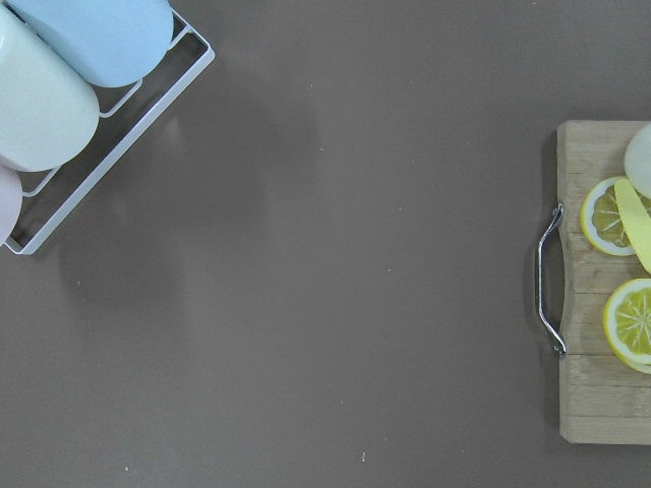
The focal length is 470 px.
Q1. Need depth of point x=60, y=125 from the camera. I need it in inches.
A1. About 11.0 in.

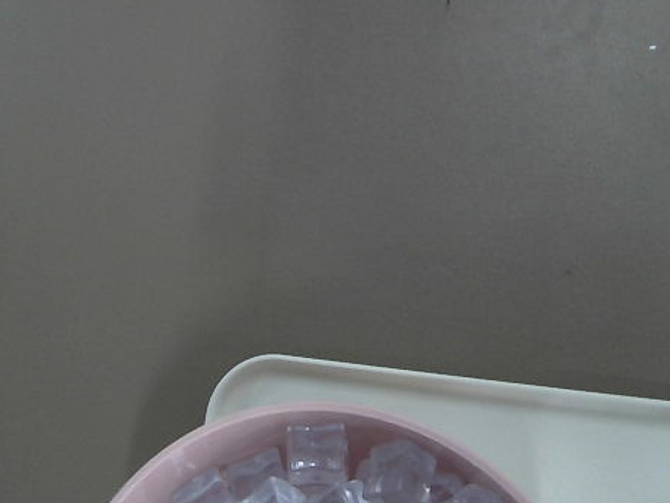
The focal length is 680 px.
Q2. Need depth of point x=357, y=138 from the camera. I need it in inches.
A2. About 14.6 in.

